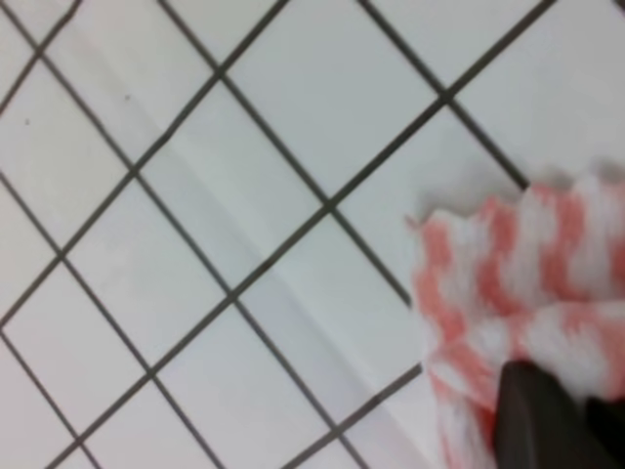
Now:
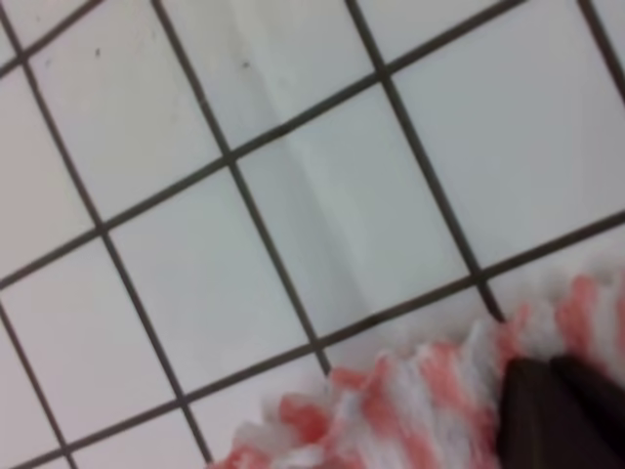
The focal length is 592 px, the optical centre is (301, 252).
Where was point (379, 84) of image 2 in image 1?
[220, 80]
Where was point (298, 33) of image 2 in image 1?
[155, 63]
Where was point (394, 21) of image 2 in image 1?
[215, 33]
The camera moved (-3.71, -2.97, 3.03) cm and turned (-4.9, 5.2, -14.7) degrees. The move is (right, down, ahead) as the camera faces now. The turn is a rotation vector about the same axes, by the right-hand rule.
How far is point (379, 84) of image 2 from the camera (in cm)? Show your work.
In image 1: (220, 80)
Lens distortion: small
With the camera's turn undone = (220, 80) rotated by (4.9, -5.2, 14.7) degrees = (217, -2)
Parallax in x = 217 − 379 = -162 px
Pixels from centre = 217 − 301 = -84 px
Depth = (focal length × move right − pixels from centre × move ahead) ÷ parallax = (592 × (-3.71) − (-84) × 3.03) ÷ (-162) = (-2196.32 − (-254.52)) ÷ (-162) = -1941.8 ÷ (-162) = 12.0 cm
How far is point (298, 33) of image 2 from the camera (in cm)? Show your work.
In image 1: (155, 63)
Lens distortion: small
With the camera's turn undone = (155, 63) rotated by (4.9, -5.2, 14.7) degrees = (154, -40)
Parallax in x = 154 − 298 = -144 px
Pixels from centre = 154 − 301 = -147 px
Depth = (focal length × move right − pixels from centre × move ahead) ÷ parallax = (592 × (-3.71) − (-147) × 3.03) ÷ (-144) = (-2196.32 − (-445.41)) ÷ (-144) = -1750.91 ÷ (-144) = 12.2 cm
